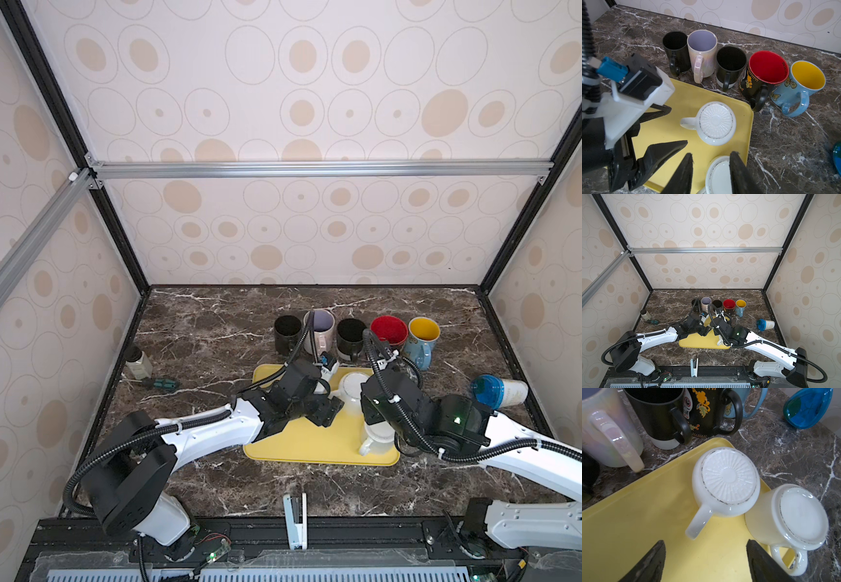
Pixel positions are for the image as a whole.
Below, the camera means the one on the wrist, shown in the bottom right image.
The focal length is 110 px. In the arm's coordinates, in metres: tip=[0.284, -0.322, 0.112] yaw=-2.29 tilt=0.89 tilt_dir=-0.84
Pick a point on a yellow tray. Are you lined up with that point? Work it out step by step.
Yellow tray: pixel (619, 531)
Spot straight below the gripper: (697, 542)
Offset right in the image ~ -0.124 m
Offset up in the image ~ 0.018 m
Image right, in the arm's axes = (cos(yaw), sin(yaw)) = (cos(-2.29), sin(-2.29)) = (-0.659, -0.752)
Image up, in the arm's axes = (-sin(yaw), cos(yaw)) = (0.752, -0.659)
Move = offset right * image right + offset up * image up = -0.124 * (-0.659, -0.752) + 0.018 * (0.752, -0.659) = (0.095, 0.081) m
Goal = tip + move = (0.284, -0.322) + (0.095, 0.081) = (0.379, -0.241) m
Distance to move = sqrt(0.095**2 + 0.081**2) = 0.125 m
Lined up (within 0.02 m)? 0.125 >= 0.02, so no
